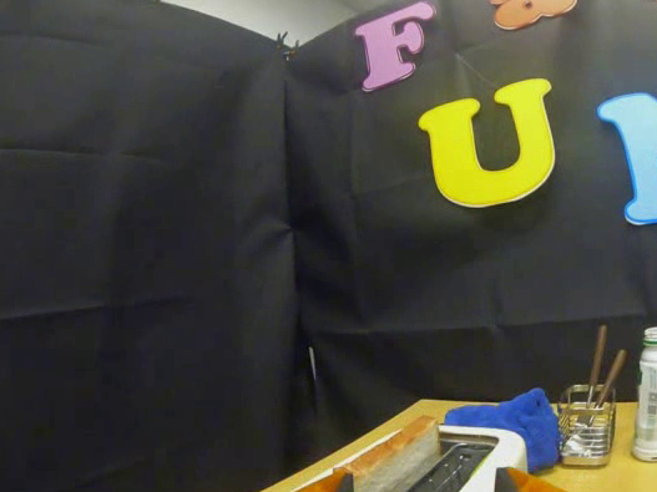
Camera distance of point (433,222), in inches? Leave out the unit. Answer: 33.2
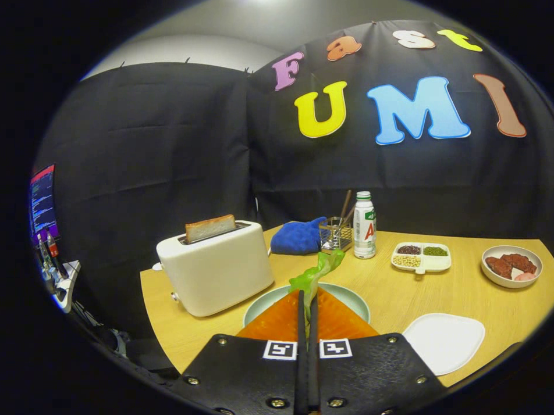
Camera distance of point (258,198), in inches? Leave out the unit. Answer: 45.8
